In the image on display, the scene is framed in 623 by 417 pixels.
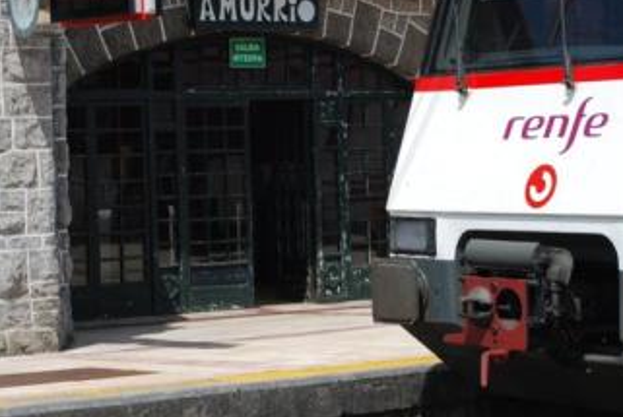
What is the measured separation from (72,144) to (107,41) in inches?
42.0

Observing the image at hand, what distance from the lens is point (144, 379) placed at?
37.0 ft

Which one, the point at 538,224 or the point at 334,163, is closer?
the point at 538,224

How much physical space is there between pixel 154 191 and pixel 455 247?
8.44 meters

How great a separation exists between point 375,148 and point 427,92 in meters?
9.02

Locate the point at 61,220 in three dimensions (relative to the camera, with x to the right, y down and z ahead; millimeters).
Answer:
(-1935, 88, 14262)

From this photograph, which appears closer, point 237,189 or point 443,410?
point 443,410

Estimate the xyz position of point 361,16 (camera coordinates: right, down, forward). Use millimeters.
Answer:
(492, -1877, 17768)

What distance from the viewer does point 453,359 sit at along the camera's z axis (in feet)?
31.1

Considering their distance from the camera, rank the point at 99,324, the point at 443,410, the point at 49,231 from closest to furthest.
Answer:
the point at 443,410 < the point at 49,231 < the point at 99,324

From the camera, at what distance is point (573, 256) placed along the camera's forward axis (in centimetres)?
853

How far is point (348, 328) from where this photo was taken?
15.1 metres

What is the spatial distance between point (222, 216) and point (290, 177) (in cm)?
120

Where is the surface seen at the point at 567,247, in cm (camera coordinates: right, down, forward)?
(119, 18, 845)

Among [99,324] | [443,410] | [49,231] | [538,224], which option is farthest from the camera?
[99,324]

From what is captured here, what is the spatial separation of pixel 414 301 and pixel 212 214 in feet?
28.1

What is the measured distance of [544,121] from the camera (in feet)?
28.1

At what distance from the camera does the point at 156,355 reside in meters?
13.2

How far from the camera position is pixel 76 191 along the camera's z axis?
54.5 feet

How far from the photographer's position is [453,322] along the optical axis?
8.87 metres

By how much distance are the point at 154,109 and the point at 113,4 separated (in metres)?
4.18

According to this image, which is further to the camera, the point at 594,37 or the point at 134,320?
the point at 134,320

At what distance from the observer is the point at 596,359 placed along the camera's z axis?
839 centimetres
